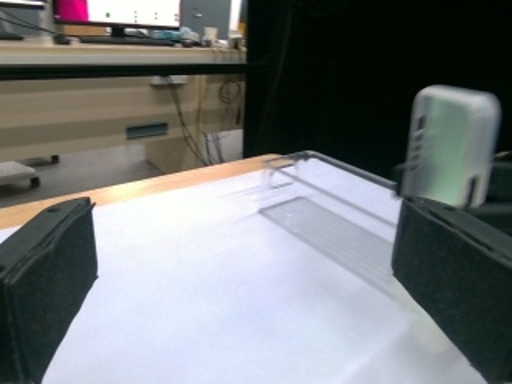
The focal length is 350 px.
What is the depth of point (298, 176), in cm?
59.9
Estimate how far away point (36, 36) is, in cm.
169.9
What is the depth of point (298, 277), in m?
0.356
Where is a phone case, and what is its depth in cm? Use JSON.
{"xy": [456, 112], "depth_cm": 16.5}
